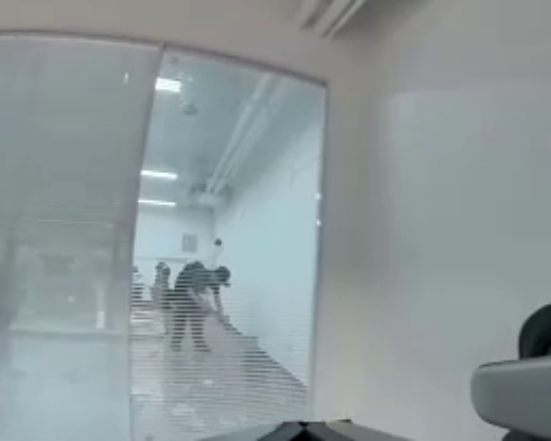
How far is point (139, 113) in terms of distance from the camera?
69.23 inches

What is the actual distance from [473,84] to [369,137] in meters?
0.836

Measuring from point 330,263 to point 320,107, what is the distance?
1039 mm

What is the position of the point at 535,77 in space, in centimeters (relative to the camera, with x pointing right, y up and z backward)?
(102.1, 61.1, -103.7)

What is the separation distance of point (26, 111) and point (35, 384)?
1.485 m

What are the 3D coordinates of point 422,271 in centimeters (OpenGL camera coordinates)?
(74.6, -24.8, -151.9)

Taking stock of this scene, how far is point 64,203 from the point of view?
1.567m

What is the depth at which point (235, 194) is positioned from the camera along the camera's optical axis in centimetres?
186.4

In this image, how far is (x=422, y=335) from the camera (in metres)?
1.442

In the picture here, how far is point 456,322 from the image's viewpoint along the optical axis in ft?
4.170

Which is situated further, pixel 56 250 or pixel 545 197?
pixel 56 250

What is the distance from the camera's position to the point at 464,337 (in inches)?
47.50

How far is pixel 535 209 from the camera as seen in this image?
1.006m

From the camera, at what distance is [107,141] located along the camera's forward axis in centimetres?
168.3

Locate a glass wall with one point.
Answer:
[35,235]

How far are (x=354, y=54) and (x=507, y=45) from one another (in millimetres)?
1260

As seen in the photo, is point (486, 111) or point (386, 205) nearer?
point (486, 111)
